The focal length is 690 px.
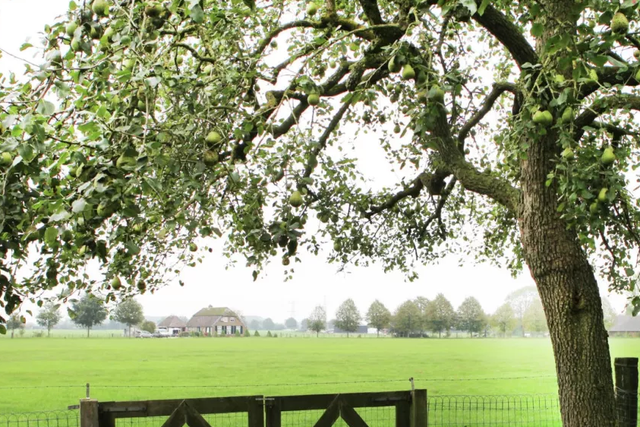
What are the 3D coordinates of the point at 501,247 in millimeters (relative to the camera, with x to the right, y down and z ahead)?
(3389, 629, 12526)

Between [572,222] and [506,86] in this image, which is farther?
[506,86]

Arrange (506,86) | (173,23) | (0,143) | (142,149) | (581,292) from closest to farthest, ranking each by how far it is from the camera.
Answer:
(0,143)
(142,149)
(173,23)
(581,292)
(506,86)

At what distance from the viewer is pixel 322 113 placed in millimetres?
7050

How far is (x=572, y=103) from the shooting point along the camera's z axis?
486cm

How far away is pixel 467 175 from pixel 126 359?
3977 cm

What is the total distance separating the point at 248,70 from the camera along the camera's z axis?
5.61m

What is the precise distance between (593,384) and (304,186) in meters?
3.52

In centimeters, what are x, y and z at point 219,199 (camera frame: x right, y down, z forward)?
(-113, -15, 810)

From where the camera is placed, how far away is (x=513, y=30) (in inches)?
273

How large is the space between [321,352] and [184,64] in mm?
47534

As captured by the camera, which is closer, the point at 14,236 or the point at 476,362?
the point at 14,236

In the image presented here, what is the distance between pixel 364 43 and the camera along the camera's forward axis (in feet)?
20.7

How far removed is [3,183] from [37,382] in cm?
2972

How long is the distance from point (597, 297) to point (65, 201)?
5381mm

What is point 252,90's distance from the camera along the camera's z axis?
5900 millimetres

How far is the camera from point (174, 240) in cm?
835

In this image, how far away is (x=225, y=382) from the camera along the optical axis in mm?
28965

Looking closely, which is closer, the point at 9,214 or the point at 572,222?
the point at 9,214

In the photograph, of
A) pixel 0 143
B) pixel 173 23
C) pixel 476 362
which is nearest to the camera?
pixel 0 143

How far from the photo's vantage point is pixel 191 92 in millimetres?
5319

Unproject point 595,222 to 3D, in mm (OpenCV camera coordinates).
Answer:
(2047, 68, 4931)

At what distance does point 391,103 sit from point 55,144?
7.18 meters
